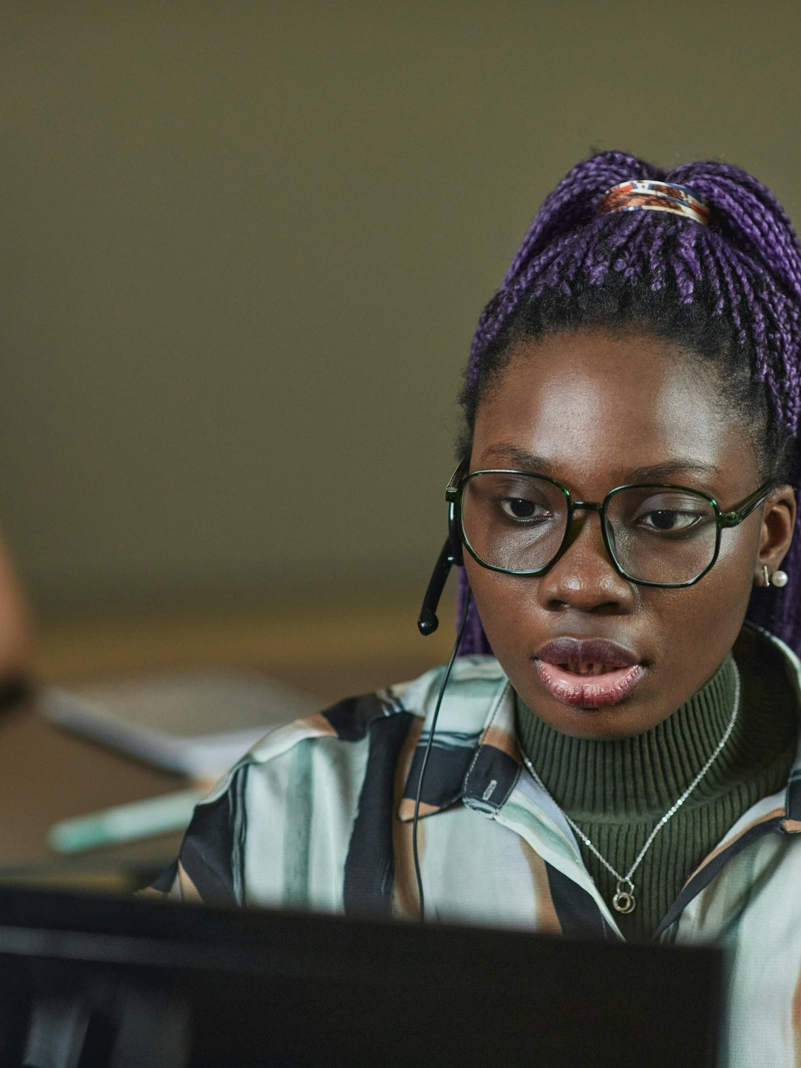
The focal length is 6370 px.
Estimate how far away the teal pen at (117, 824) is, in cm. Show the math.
Edges: (47, 836), (203, 800)
Actual size across the view ≈ 9.0 cm
Apparent size = √((203 - 47)² + (836 - 800)²) = 160 px
Distance from the camera = focal length · actual size / apparent size = 6370 · 9.0 / 160 = 358.3 cm
